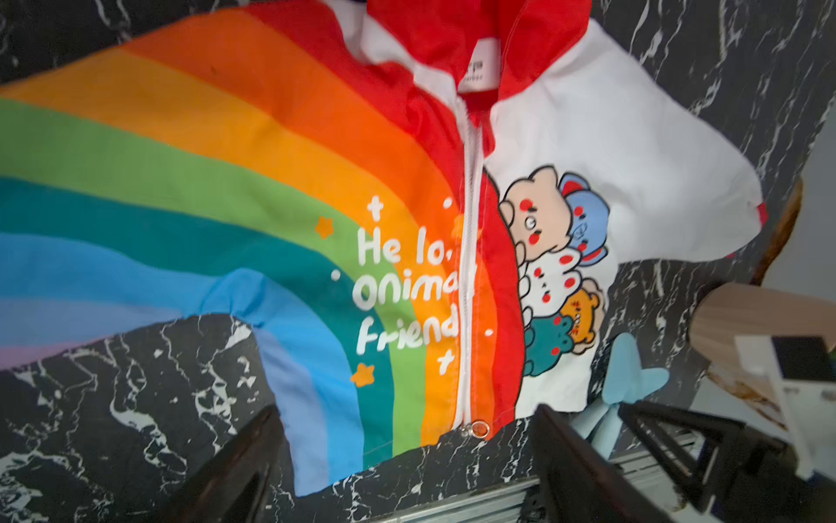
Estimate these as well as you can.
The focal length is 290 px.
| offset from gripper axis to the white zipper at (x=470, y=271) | Right: 5.6 cm, down: 4.4 cm. |
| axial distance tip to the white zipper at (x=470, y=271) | 16.9 cm. |
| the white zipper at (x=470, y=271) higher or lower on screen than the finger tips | Higher. |
